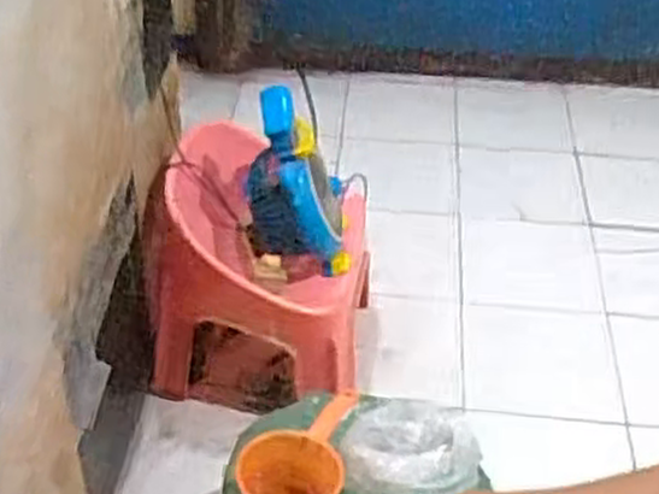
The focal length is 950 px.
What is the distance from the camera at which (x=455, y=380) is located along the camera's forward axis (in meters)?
1.765

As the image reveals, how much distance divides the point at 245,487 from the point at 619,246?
117.7 centimetres

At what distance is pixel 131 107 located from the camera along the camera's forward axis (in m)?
1.336

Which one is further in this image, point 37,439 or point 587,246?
point 587,246

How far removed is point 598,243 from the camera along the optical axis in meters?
2.061

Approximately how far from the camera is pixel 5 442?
1.029 m

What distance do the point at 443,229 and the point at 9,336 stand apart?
1198 mm

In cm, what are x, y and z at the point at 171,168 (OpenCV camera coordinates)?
(-24.4, -12.2, 146.3)

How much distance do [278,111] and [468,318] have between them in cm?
62.3

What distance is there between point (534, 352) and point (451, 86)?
2.407ft

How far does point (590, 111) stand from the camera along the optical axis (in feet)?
7.509

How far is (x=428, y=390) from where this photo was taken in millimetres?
1757

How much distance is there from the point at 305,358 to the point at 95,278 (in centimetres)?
44.0

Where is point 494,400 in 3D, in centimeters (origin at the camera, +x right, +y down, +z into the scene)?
(30.0, 28.1, 175.8)

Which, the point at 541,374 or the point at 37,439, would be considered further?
the point at 541,374

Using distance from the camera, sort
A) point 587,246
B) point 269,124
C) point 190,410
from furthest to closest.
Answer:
point 587,246
point 190,410
point 269,124

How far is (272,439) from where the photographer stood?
1220mm

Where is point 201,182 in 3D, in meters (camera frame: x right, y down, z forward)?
(-0.208, -0.105, 1.539)

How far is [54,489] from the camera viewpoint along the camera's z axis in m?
1.167

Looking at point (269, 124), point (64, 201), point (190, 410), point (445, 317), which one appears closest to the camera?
point (64, 201)

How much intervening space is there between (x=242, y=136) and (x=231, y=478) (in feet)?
2.166

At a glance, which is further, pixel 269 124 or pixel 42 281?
pixel 269 124

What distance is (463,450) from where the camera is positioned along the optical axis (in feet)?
4.294
